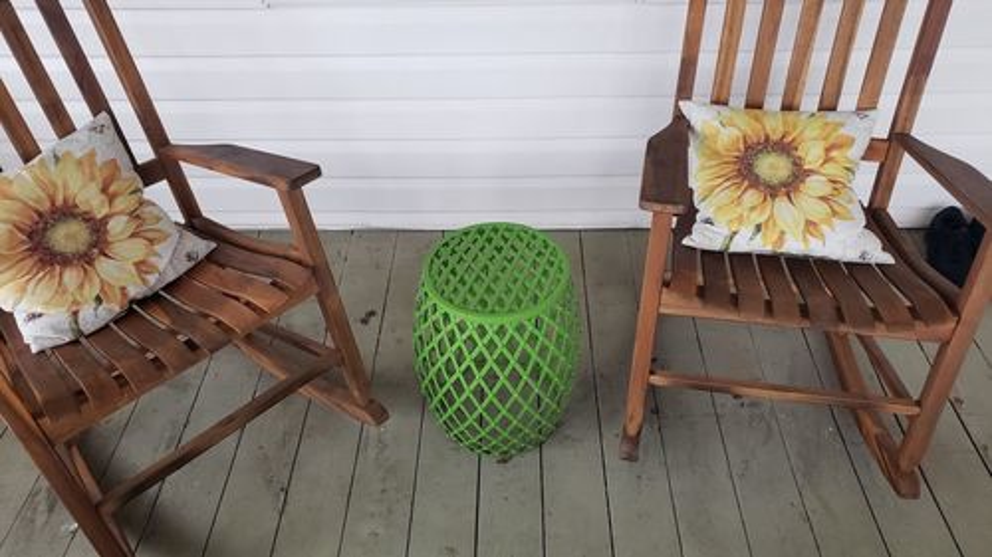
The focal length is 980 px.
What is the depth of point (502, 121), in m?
2.606
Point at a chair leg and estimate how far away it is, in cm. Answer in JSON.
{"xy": [645, 334], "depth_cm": 199.3}
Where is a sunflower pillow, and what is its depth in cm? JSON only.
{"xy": [780, 183], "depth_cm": 197.5}
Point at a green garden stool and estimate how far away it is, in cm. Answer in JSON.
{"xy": [496, 337], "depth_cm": 195.6}
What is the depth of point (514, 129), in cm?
262.5
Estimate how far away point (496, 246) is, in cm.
217.9
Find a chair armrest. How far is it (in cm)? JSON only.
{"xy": [245, 165], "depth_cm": 196.5}
